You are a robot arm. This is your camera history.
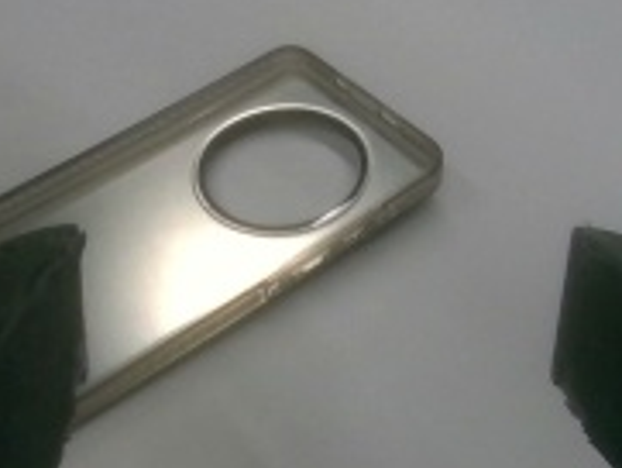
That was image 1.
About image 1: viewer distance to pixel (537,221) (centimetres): 22.8
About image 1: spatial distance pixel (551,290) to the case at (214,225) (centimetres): 9.9
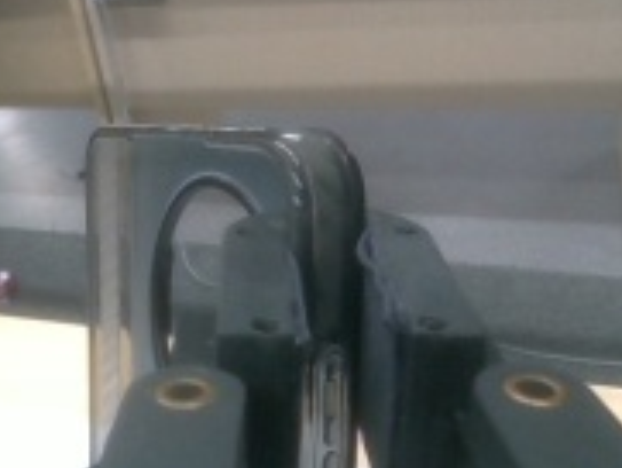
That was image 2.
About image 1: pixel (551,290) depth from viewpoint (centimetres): 21.2
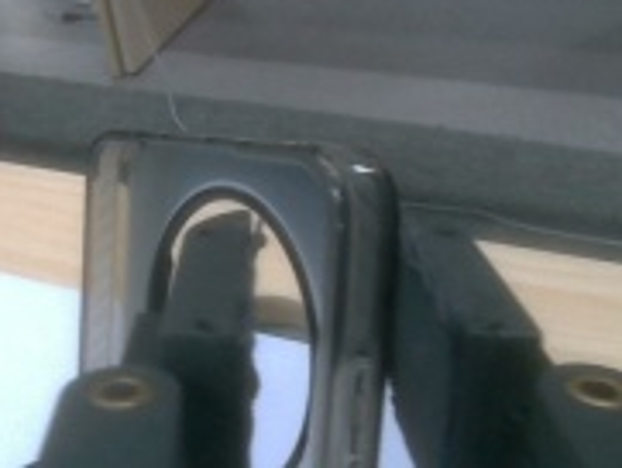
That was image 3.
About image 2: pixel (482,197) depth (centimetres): 189.2
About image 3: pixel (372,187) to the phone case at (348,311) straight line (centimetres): 1.6
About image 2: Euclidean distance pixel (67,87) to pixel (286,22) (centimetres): 56.7
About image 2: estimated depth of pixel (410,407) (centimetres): 8.0
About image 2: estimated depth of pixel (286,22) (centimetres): 153.6
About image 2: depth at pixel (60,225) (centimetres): 191.2
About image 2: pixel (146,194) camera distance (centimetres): 13.1
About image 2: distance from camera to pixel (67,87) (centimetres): 172.3
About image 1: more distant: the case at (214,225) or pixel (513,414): case at (214,225)
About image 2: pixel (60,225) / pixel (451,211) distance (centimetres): 99.9
